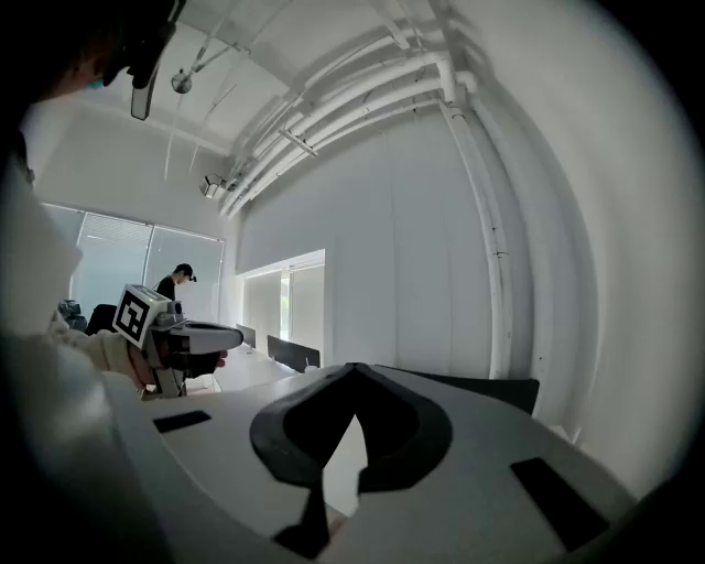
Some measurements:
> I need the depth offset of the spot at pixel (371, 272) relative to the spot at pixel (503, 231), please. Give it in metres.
The spot at pixel (371, 272) sits 0.46 metres further back.
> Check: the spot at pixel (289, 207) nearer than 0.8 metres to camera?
no
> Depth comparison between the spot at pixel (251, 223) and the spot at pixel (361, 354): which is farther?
The spot at pixel (251, 223) lies farther out.
